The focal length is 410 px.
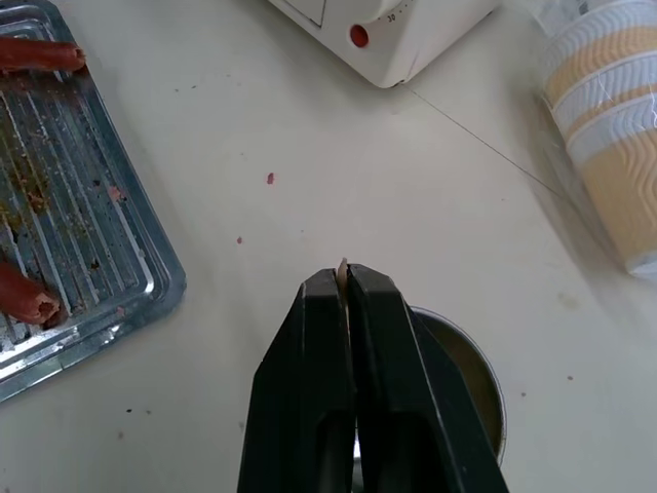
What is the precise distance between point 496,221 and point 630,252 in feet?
0.227

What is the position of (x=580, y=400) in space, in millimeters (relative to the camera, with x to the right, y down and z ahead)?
(129, 77, 203)

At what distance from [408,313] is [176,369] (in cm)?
14.7

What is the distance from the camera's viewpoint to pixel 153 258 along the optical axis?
0.668ft

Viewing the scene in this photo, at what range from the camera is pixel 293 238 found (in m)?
0.222

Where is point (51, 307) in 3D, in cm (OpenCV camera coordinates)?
(-12.3, 2.8, 18.3)

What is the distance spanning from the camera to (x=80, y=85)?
23.8cm

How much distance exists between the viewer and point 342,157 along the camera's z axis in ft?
0.816

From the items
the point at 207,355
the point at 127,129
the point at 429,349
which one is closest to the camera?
the point at 429,349

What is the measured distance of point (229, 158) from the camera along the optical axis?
0.778ft

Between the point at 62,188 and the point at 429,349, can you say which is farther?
the point at 62,188

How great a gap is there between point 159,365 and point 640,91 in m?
0.274

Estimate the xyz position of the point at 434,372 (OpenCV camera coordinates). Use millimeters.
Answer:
(17, 19, 63)

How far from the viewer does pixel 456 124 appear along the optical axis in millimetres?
271

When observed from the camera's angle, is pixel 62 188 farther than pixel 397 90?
No

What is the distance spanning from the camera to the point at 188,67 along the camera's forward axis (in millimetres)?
261

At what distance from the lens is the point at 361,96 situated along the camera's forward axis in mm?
270

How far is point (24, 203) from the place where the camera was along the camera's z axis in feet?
0.679

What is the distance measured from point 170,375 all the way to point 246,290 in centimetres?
5.3

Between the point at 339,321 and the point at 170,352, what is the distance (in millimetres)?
143

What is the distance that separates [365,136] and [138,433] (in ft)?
0.665

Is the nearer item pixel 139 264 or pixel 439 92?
pixel 139 264

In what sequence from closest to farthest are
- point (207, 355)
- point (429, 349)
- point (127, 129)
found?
point (429, 349) → point (207, 355) → point (127, 129)
